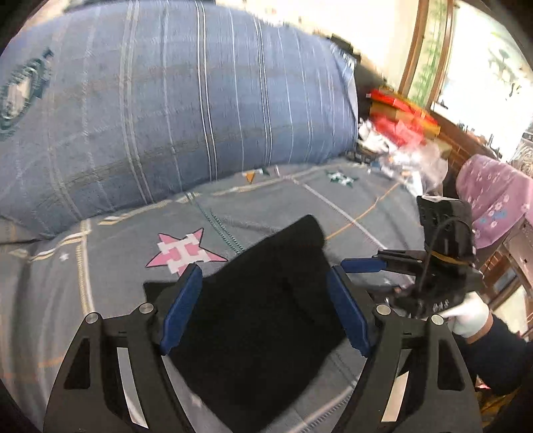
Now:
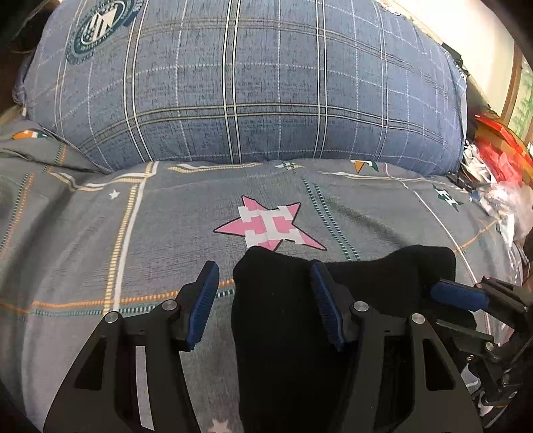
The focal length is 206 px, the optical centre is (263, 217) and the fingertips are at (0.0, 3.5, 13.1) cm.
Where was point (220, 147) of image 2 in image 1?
[134, 193]
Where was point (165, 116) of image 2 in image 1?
[86, 180]
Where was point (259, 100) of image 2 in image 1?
[155, 147]
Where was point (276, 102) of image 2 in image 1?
[170, 144]
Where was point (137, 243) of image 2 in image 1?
[97, 291]
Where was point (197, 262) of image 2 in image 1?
[142, 293]
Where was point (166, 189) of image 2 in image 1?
[102, 241]
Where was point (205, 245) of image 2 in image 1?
[143, 279]
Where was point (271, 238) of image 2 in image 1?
[186, 262]
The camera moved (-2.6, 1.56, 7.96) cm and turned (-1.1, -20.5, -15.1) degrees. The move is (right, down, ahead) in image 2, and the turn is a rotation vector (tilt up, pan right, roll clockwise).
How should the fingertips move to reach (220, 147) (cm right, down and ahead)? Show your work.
Same point in image 1: (134, 193)
Lens distortion: too large to triangulate
Estimated depth ~ 31.5 cm
Right of the camera ~ -7.0 cm
Down from the camera ~ -11.4 cm
Offset = (right, down, depth) - fingertips = (-7.0, -11.4, 31.5) - (0.0, 3.5, 13.1) = (-7.0, -14.9, 18.4) cm
Would closing now pinch that exact spot? no
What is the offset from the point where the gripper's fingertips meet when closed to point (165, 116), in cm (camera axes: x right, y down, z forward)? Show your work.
Same point in image 1: (86, 180)
Lens distortion: too large to triangulate
Estimated depth ~ 25.4 cm
Right of the camera ~ -14.7 cm
Down from the camera ~ -15.1 cm
Offset = (right, down, depth) - fingertips = (-14.7, -15.1, 25.4) - (0.0, 3.5, 13.1) = (-14.7, -18.6, 12.3) cm
Would closing now pinch that exact spot? no
